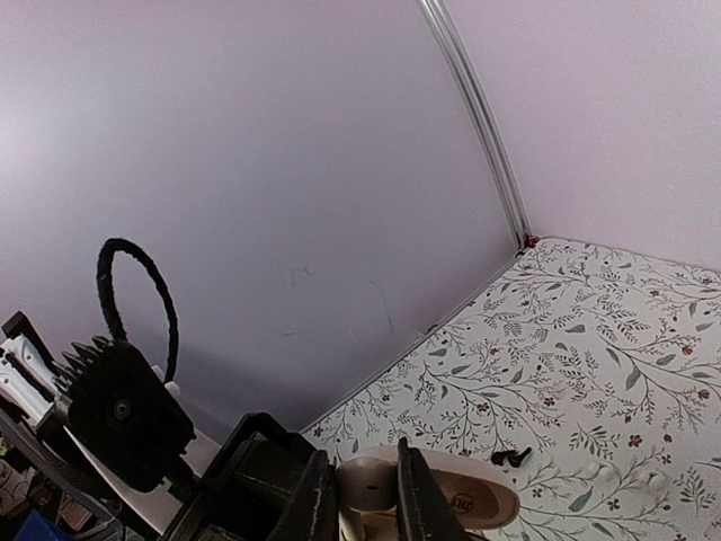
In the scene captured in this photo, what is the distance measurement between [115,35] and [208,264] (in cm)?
38.5

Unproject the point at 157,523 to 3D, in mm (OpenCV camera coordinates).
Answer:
(-85, 107, 120)

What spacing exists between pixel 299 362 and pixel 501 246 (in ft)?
1.600

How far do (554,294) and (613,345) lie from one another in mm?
161

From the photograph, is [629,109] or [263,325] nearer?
[629,109]

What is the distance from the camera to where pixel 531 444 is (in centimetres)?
39.1

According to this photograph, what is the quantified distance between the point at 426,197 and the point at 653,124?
1.363 feet

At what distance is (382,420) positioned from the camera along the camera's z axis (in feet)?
1.775

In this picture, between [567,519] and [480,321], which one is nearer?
[567,519]

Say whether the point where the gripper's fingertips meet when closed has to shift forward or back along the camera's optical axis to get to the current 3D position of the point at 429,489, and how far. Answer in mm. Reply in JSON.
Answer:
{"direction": "back", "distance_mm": 26}

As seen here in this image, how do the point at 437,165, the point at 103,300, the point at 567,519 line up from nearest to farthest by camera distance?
the point at 103,300
the point at 567,519
the point at 437,165

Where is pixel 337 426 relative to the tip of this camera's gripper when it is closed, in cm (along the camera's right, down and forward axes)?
(-4.0, 19.8, 47.8)

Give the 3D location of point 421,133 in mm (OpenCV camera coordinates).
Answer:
(108, -242, 660)

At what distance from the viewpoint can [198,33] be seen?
466mm

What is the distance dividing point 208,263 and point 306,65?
343mm

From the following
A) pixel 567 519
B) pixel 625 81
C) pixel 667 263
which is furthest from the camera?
pixel 667 263

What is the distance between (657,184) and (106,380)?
66.3 cm

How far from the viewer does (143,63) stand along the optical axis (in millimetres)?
442

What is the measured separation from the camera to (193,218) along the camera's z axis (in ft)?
1.725

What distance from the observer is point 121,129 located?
0.450m

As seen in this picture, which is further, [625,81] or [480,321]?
[480,321]

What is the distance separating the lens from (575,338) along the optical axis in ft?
1.613

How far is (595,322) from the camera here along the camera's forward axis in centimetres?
49.3

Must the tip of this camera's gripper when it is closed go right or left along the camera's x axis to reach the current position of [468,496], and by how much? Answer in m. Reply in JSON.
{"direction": "right", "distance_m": 0.028}

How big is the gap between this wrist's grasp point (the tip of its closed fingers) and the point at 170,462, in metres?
0.073

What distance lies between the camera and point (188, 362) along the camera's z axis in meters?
0.560

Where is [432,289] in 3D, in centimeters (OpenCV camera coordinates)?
(13.6, 4.1, 73.7)
